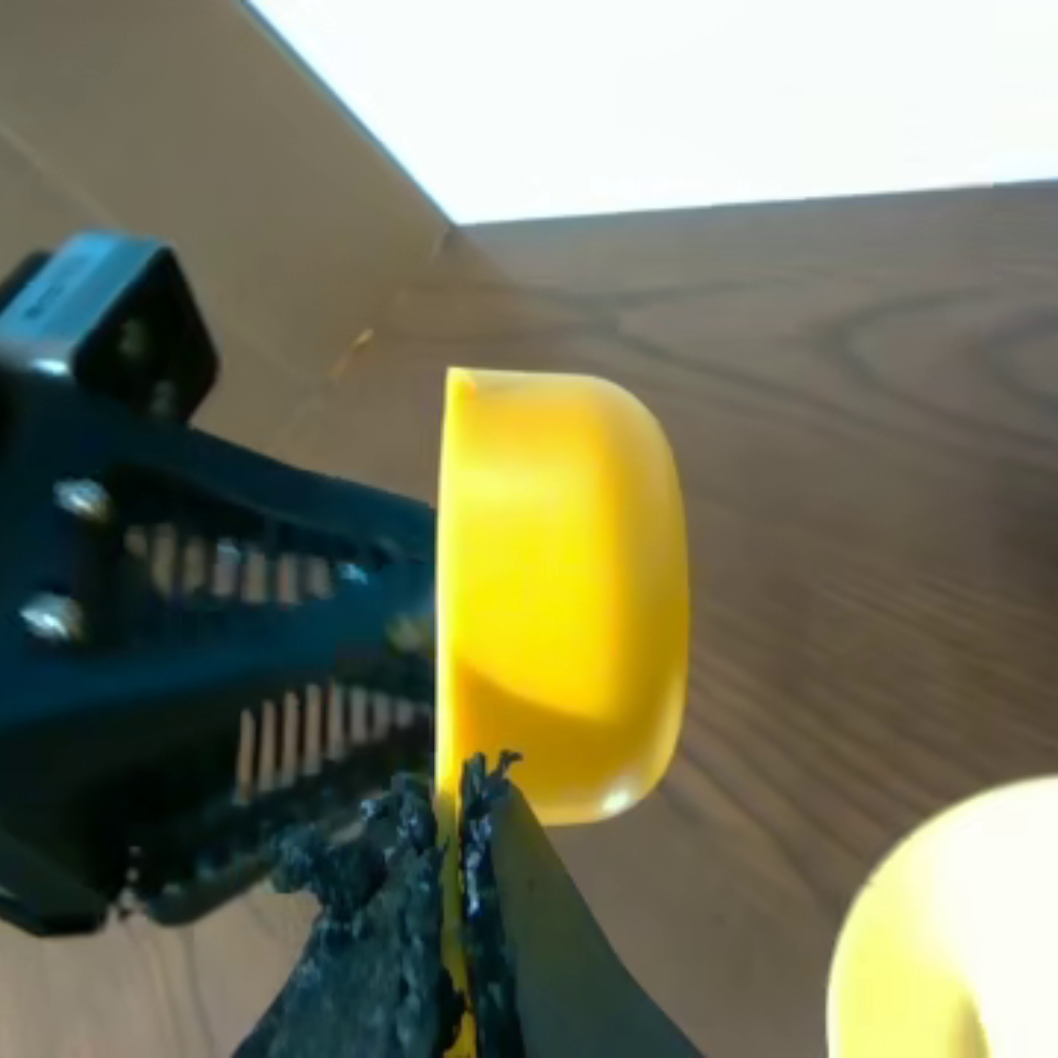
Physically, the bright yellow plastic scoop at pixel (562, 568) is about 59 millimeters in length.
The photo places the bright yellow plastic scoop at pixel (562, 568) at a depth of 114 millimeters.
